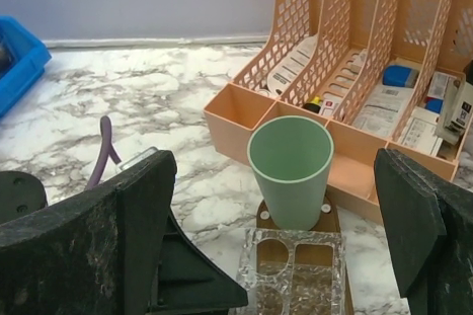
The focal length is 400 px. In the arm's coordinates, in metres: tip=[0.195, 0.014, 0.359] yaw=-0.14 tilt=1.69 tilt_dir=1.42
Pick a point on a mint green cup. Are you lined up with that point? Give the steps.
Mint green cup: at (292, 148)
Going straight down, the gripper lands: below the image
Error right in the image ≈ -0.001 m
Error up in the image ≈ 0.203 m
Image right, in the arm's axes = (cos(yaw), sin(yaw)) = (cos(-0.14), sin(-0.14)) = (0.990, -0.140)
Image up, in the arm's axes = (-sin(yaw), cos(yaw)) = (0.140, 0.990)
Move = error right · image right + error up · image up = -0.001 · (0.990, -0.140) + 0.203 · (0.140, 0.990) = (0.027, 0.201) m
Target = tip + move = (0.195, 0.014) + (0.027, 0.201) = (0.222, 0.215) m
Length of the move = √(0.027² + 0.201²) = 0.203 m
Lined up (within 0.02 m)? 0.203 ≥ 0.02, so no
